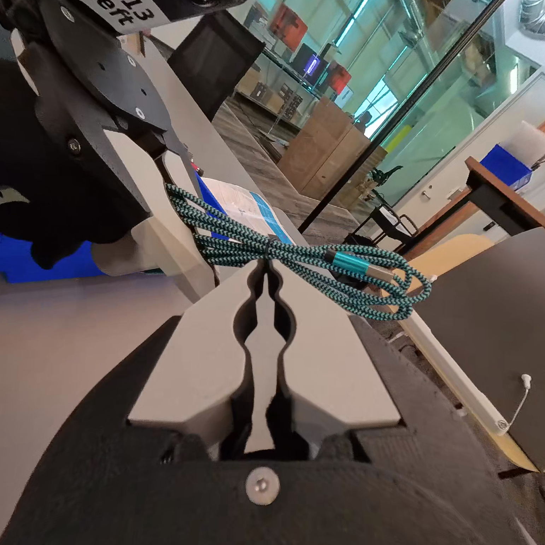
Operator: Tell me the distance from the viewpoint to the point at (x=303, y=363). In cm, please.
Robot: 7.6 cm
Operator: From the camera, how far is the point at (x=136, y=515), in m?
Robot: 0.043 m
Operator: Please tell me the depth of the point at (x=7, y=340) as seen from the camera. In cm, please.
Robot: 26.5 cm
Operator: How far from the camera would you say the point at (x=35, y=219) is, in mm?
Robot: 156 mm
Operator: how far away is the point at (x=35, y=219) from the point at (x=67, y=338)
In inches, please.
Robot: 7.7 in
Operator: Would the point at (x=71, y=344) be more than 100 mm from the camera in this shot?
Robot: Yes
